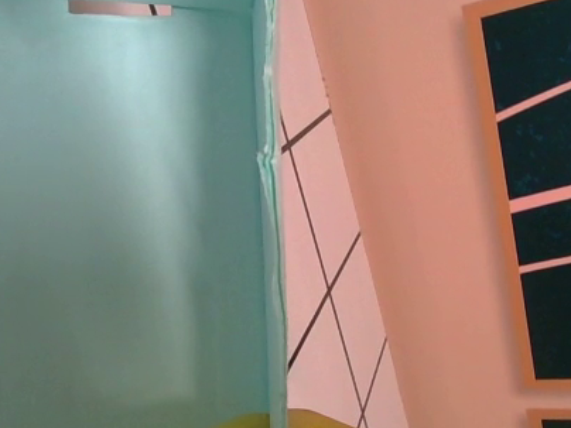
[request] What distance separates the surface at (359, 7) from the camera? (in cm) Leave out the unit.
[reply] 42.3
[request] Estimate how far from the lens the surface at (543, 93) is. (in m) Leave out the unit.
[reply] 0.408
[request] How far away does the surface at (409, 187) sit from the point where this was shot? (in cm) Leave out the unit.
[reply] 46.0
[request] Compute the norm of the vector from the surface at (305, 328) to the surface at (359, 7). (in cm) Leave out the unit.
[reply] 24.6
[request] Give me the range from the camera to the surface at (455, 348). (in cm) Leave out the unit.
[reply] 49.9
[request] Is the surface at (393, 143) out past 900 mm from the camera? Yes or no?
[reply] no
